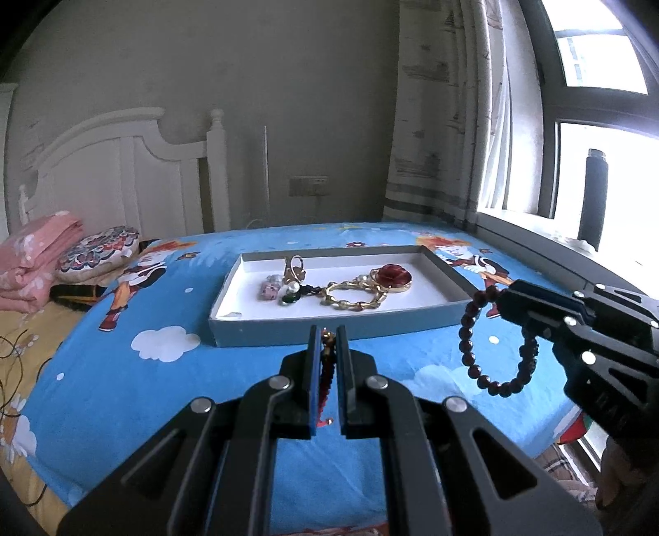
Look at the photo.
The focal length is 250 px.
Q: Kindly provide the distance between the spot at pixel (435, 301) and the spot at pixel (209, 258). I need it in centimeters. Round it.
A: 38
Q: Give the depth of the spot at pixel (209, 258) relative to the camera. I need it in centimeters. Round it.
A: 43
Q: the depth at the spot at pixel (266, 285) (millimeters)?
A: 313
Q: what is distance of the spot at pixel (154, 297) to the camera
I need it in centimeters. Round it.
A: 31
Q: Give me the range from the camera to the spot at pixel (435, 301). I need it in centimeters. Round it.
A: 30
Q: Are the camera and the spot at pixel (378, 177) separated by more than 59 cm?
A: Yes.
